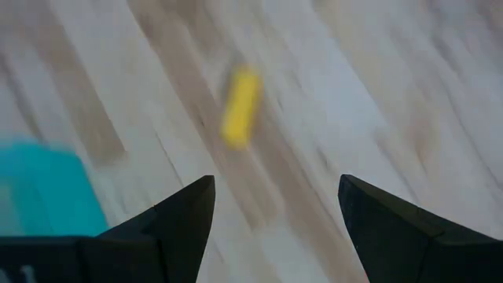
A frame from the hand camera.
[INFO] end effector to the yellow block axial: 0.17 metres
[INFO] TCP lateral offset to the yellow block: 0.02 metres to the left
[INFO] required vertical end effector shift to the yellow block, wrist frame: 0.01 metres up
